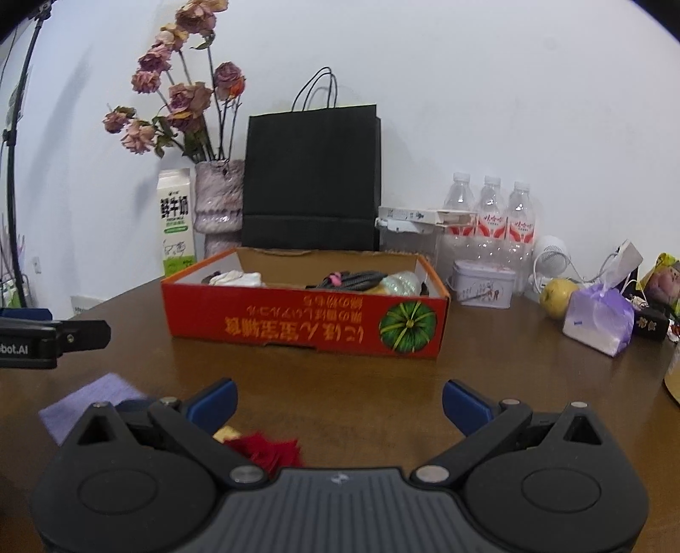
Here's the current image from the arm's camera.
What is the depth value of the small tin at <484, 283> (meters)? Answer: The camera is 0.478 m from the small tin at <484, 283>.
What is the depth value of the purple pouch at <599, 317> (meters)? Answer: The camera is 0.330 m from the purple pouch at <599, 317>.
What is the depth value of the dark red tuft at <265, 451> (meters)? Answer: The camera is 0.162 m from the dark red tuft at <265, 451>.
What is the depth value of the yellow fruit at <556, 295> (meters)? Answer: The camera is 0.414 m from the yellow fruit at <556, 295>.
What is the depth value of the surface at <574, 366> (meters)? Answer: The camera is 0.302 m from the surface at <574, 366>.
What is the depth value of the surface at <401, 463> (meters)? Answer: The camera is 0.193 m from the surface at <401, 463>.
